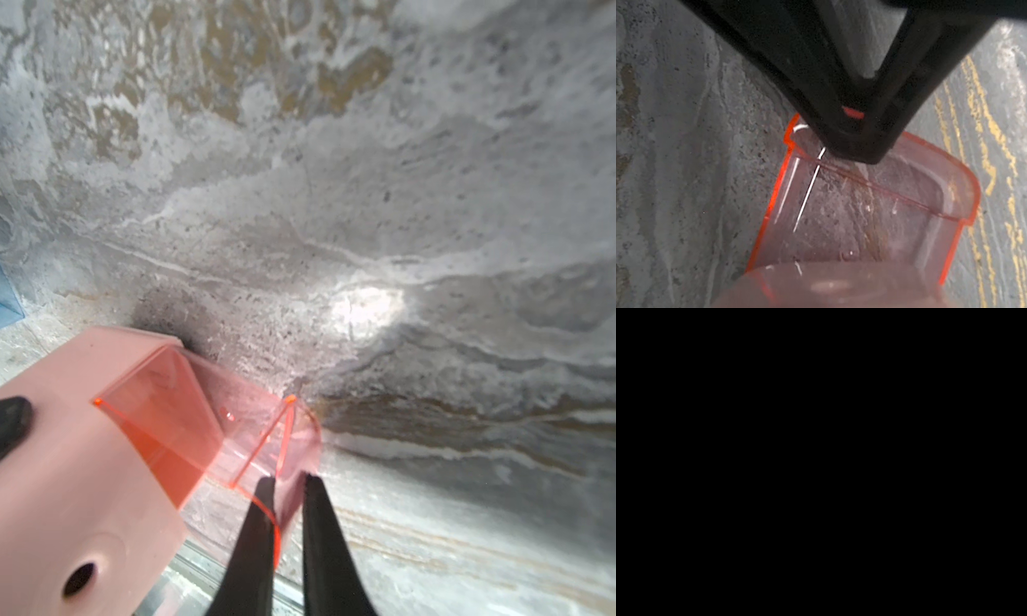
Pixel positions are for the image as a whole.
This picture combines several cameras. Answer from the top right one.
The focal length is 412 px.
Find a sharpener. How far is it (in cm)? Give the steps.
Pixel: (861, 217)
Edges: (773, 192), (969, 224)
Span in the image = sqrt((969 - 773)**2 + (224 - 192)**2) = 199 px
Real span ~ 6.7 cm
Distance = focal length * real span / span in the image = 412 * 6.7 / 199 = 13.9 cm
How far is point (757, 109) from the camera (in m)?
0.144
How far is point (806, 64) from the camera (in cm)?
9.4
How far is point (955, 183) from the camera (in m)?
0.137
